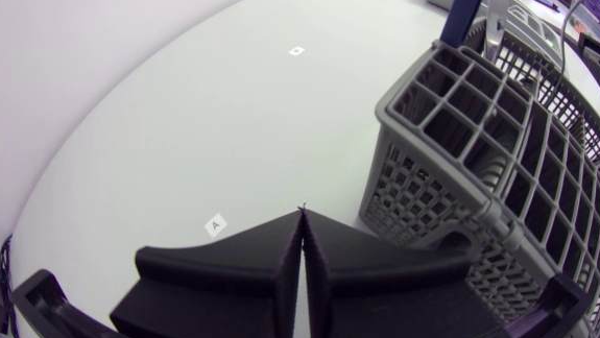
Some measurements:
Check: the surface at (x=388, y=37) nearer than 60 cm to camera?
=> Yes
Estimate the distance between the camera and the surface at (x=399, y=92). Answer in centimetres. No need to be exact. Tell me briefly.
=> Roughly 9 cm from the viewpoint.
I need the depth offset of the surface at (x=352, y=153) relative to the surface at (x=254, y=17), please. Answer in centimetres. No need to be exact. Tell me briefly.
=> Just about -15 cm.
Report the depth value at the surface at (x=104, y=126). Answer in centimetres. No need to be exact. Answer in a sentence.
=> The surface at (x=104, y=126) sits about 28 cm away.
